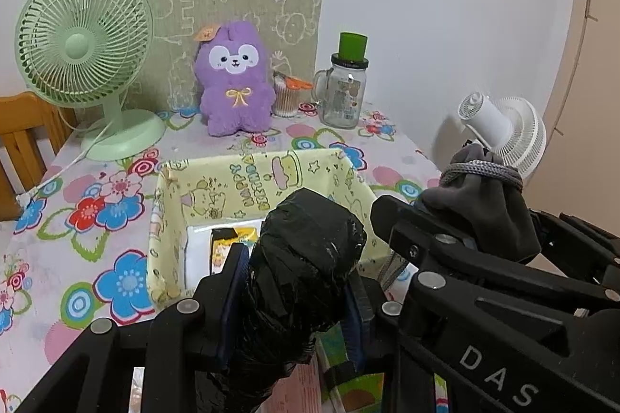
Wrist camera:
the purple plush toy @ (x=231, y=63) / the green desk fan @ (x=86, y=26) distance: 27 cm
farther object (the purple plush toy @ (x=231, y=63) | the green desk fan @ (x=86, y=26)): The purple plush toy
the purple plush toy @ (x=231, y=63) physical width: 12 cm
